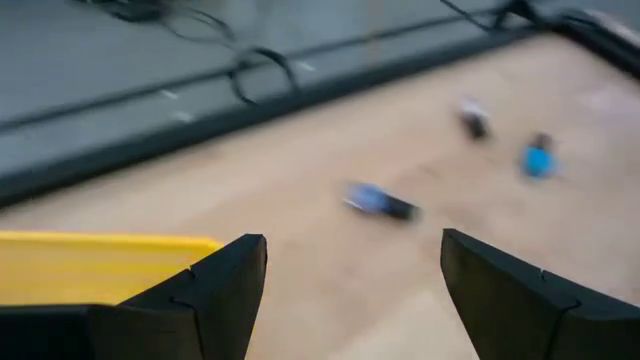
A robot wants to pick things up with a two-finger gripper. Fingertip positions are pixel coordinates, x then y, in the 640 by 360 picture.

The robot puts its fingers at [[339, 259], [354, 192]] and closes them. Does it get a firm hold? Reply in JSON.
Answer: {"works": false, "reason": "finger_hits_object"}

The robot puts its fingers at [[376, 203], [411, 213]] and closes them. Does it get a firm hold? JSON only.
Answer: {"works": false, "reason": "too_narrow"}

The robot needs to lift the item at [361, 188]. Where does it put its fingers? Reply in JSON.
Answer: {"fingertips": [[359, 231], [375, 172]]}

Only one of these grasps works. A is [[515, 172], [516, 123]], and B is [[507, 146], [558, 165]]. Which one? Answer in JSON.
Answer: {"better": "B", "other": "slips"}

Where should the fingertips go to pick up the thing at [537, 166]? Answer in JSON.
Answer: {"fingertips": [[505, 149], [560, 160]]}

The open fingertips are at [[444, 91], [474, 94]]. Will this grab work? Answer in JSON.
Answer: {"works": false, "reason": "misses"}

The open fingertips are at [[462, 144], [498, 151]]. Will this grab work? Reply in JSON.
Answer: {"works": false, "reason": "misses"}

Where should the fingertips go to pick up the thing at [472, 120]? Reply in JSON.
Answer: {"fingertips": [[442, 108], [492, 118]]}

